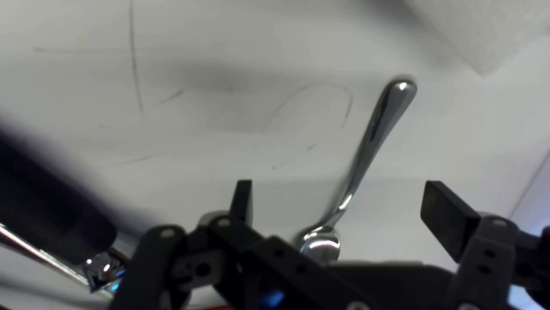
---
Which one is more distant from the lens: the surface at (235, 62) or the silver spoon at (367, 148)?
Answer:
silver spoon at (367, 148)
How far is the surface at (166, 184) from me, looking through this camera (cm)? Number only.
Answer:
19.5
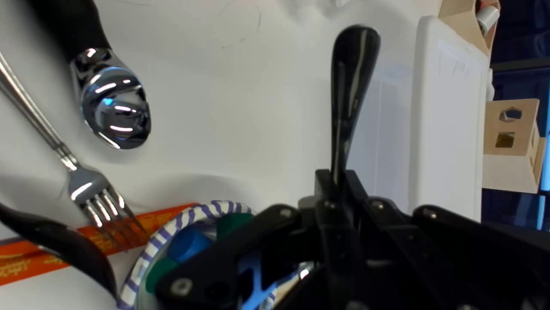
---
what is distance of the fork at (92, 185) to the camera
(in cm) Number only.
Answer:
23.6
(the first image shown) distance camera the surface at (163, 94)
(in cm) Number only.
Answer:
15.9
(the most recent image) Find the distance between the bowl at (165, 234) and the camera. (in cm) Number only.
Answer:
23.7
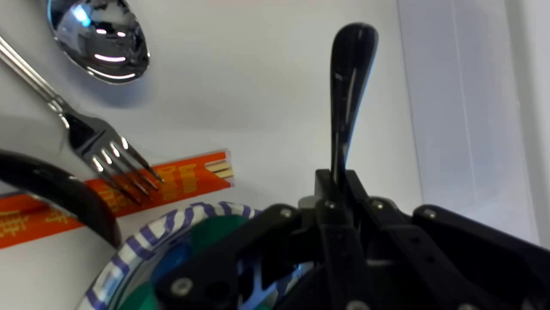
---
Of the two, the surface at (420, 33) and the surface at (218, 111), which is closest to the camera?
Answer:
surface at (218, 111)
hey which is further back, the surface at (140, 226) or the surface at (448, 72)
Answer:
surface at (448, 72)
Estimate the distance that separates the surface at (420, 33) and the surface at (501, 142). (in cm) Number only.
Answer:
20.0
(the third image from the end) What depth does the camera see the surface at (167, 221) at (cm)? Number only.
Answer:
21.5
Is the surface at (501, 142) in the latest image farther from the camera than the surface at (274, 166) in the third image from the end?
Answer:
yes
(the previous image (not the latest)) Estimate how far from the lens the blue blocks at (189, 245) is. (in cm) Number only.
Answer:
25.4
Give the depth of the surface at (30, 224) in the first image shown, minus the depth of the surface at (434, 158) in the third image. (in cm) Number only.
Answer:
-19.3
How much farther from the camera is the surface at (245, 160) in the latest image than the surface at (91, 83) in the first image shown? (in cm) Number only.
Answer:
9.9
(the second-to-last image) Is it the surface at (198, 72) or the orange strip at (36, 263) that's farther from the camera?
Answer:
surface at (198, 72)
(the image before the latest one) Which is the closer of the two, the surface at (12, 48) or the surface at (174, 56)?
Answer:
surface at (12, 48)
